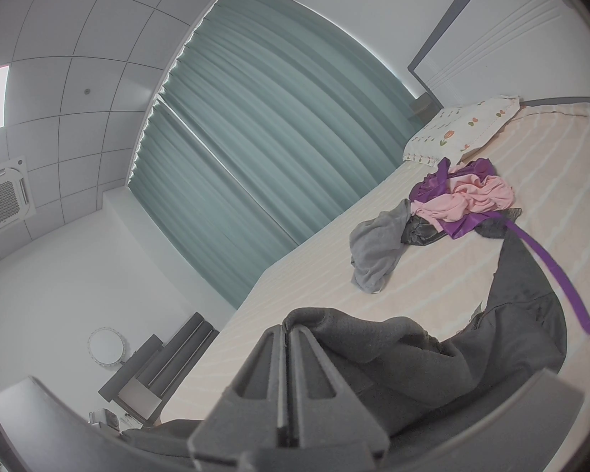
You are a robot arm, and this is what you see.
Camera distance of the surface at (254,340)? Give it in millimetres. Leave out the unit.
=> 695
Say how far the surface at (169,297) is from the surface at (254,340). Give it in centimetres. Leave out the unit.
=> 236.6
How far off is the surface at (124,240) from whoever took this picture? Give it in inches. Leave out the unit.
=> 83.9
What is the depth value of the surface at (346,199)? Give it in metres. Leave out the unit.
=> 1.641
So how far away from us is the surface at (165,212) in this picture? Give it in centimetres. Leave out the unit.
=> 232.0
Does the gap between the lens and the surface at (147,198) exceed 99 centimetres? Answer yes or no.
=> yes
